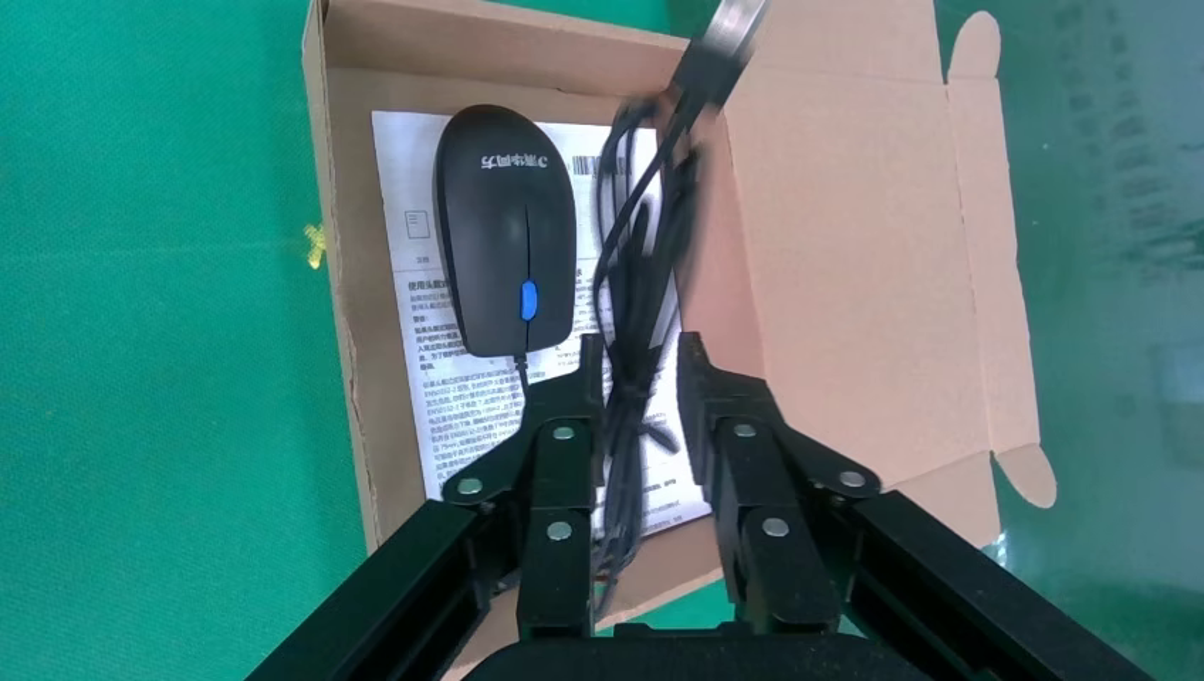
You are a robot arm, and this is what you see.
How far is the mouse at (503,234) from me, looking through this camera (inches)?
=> 9.5 in
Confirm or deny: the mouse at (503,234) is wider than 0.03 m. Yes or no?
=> Yes
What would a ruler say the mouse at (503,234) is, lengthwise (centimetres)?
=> 10.2 cm
